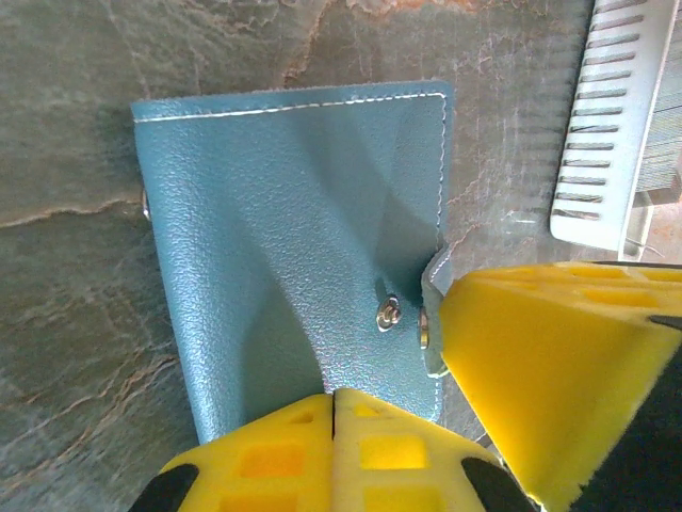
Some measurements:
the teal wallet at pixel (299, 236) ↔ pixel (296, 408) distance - 3 cm
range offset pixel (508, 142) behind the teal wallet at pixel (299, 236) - 10 cm
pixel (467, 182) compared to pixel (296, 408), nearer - pixel (296, 408)
